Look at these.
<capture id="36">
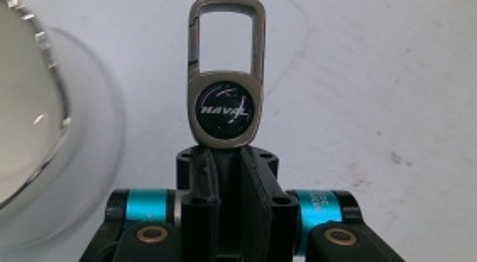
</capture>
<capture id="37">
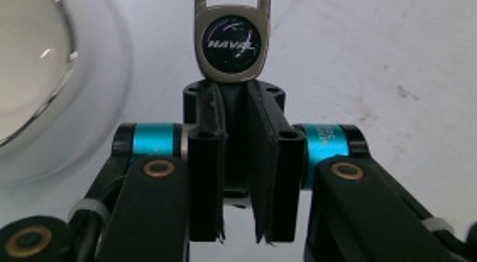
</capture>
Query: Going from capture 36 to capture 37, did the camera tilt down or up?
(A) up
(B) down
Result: B
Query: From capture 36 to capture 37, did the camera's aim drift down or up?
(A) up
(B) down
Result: B
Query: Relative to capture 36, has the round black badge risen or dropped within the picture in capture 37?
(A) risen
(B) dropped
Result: A
